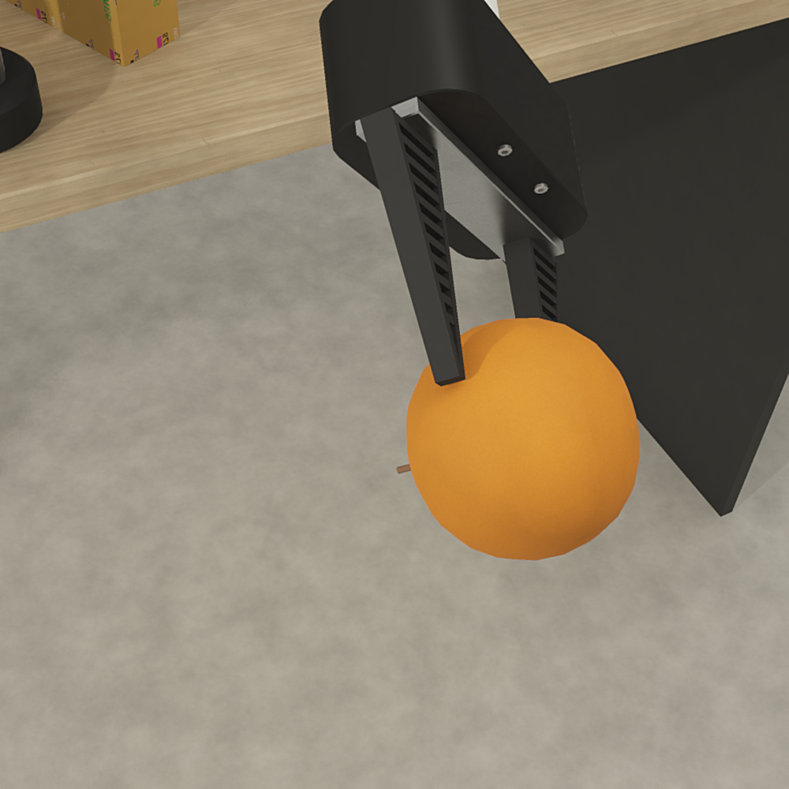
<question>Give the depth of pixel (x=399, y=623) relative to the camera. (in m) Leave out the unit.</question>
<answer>1.53</answer>
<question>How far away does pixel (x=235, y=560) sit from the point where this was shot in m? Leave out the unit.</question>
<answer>1.59</answer>
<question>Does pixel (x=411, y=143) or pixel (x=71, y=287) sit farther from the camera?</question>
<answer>pixel (x=71, y=287)</answer>
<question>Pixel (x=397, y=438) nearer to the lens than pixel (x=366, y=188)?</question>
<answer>yep</answer>
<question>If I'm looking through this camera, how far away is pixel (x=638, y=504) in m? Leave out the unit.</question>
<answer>1.68</answer>
